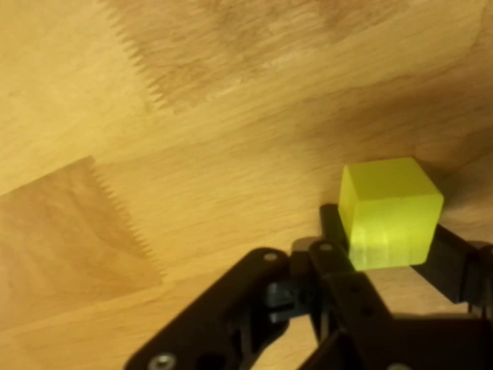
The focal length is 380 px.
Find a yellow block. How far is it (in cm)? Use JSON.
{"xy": [392, 213], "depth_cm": 13.0}
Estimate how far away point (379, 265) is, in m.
0.140
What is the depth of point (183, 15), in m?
0.146
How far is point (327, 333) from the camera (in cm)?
10.2
